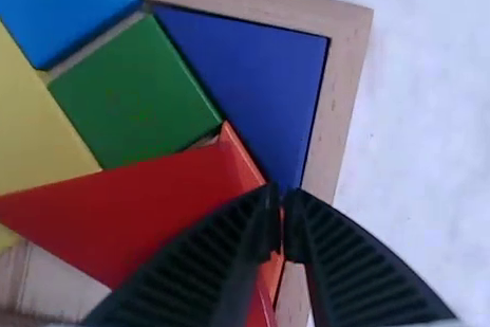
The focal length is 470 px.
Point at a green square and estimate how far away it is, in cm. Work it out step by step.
Position in the image: (132, 91)
Edges: (83, 138), (187, 66)
Apparent size = sqrt((187 - 83)**2 + (138 - 66)**2) = 126 px
Actual size ~ 3.5 cm
Depth = focal length * actual size / apparent size = 470 * 3.5 / 126 = 13.1 cm
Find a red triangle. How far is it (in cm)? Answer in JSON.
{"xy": [121, 213], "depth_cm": 12.4}
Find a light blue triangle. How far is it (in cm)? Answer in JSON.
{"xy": [48, 5], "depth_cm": 12.7}
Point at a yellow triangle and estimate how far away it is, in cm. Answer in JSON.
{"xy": [4, 140], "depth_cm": 13.0}
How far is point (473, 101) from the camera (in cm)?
14.0
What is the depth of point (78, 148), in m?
0.130
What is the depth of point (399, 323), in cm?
8.2
